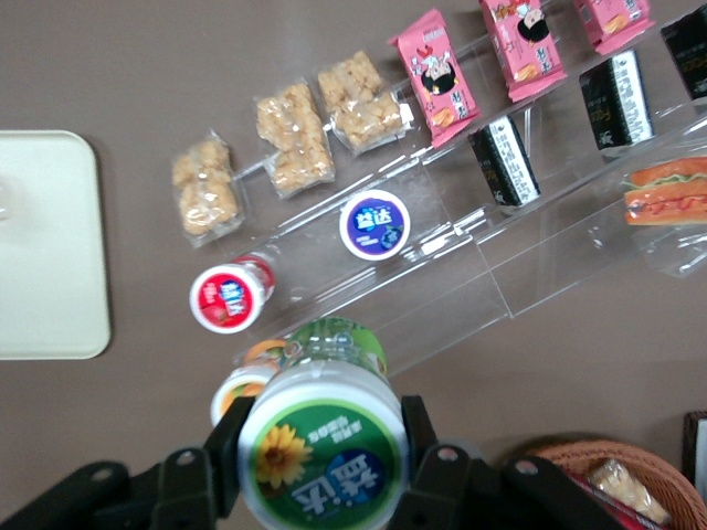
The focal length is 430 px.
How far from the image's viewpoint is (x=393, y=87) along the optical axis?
0.463 meters

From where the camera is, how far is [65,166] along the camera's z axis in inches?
19.05

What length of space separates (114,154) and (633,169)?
52.6 cm

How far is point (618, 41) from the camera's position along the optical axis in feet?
1.383

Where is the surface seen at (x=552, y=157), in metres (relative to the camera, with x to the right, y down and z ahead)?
(0.223, -0.125, 0.487)

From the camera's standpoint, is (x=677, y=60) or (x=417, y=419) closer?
(x=417, y=419)

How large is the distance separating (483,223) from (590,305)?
17.0 centimetres

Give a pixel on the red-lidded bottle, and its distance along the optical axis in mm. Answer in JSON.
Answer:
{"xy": [227, 298], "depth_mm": 335}

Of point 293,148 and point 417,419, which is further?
point 293,148

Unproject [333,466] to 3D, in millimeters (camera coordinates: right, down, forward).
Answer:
(-8, 61, 129)

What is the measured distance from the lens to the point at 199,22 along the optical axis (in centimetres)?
46.8

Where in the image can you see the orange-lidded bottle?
(245, 388)

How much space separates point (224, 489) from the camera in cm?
11.2

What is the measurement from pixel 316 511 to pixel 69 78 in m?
0.546

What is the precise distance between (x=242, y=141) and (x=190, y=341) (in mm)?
247

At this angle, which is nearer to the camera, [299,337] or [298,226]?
[299,337]

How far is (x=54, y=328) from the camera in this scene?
0.506 metres

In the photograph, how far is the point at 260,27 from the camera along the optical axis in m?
0.470

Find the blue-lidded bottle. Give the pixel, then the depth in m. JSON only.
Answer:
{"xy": [375, 223], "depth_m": 0.329}

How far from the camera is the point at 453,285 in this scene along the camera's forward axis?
50.9 cm
